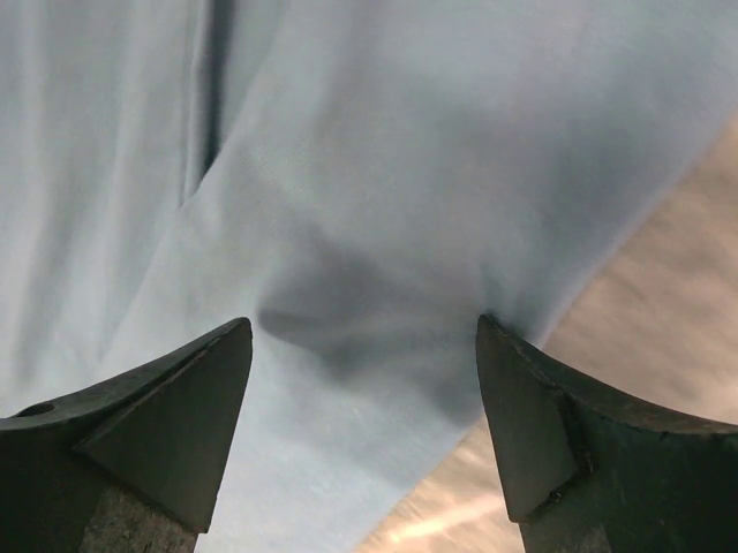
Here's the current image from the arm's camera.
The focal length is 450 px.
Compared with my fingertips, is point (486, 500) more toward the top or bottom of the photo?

bottom

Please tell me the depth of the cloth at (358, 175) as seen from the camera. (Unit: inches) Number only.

5.4

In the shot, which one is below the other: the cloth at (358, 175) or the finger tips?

the finger tips

